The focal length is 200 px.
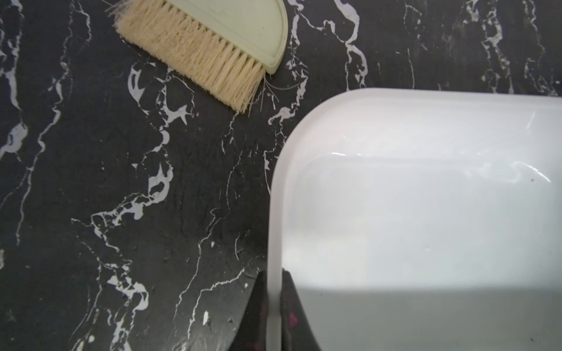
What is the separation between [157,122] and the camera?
148 millimetres

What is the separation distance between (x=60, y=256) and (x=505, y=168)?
33.3cm

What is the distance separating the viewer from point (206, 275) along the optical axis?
0.453 feet

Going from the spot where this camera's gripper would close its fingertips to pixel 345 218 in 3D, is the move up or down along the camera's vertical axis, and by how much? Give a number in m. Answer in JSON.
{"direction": "up", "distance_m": 0.018}

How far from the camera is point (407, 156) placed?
0.151 meters

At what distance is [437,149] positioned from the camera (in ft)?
0.480

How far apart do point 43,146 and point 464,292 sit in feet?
1.062

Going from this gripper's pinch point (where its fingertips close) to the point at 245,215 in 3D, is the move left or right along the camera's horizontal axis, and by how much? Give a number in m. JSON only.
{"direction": "left", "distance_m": 0.022}

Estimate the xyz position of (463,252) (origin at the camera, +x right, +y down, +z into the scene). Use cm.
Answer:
(14.3, 5.7, 14.9)

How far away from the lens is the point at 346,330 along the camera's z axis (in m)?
0.138

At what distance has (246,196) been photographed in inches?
5.75

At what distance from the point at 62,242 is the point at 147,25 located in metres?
0.156

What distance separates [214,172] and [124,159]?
65 mm

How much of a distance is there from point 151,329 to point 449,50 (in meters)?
0.310

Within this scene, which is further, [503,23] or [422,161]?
[503,23]

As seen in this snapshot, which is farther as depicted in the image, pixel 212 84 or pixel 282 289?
pixel 212 84

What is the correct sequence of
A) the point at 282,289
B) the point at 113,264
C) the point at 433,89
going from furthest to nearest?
the point at 433,89 → the point at 113,264 → the point at 282,289

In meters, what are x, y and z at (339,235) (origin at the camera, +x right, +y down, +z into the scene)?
(0.047, 0.044, 0.144)

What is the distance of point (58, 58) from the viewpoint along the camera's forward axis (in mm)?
148

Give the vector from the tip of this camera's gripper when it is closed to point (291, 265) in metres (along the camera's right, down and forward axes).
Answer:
(0.012, 0.013, 0.045)

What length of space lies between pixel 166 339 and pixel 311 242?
0.377 ft

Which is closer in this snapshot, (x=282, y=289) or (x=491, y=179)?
(x=282, y=289)

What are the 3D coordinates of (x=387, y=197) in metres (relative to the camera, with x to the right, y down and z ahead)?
(0.086, 0.018, 0.149)

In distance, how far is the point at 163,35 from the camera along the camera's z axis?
145 millimetres

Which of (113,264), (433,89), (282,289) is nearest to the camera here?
(282,289)

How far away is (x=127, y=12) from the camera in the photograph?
146 millimetres

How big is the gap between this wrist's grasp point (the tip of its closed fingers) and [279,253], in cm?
2.1
